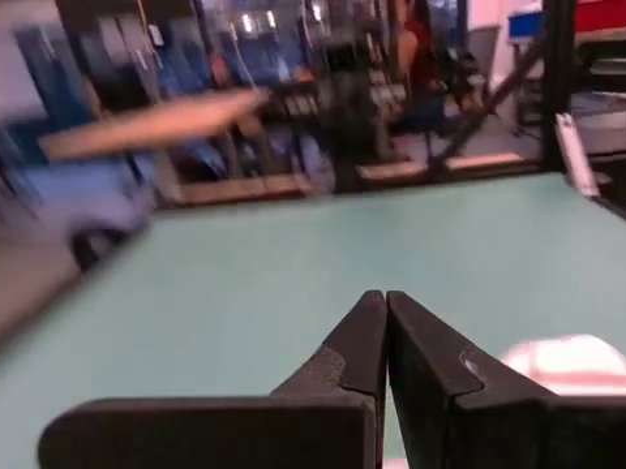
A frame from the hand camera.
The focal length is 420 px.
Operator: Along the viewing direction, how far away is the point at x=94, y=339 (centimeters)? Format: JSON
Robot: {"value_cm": 46.7}
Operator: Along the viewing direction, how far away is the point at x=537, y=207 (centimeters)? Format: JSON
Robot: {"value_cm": 55.8}
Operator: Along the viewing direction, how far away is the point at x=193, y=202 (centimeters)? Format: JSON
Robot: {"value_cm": 86.3}
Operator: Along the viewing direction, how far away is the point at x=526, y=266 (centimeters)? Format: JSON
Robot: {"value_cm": 43.4}
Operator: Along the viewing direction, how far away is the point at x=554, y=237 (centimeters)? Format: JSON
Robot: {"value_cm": 47.6}
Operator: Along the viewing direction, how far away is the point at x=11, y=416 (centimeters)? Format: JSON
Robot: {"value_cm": 37.7}
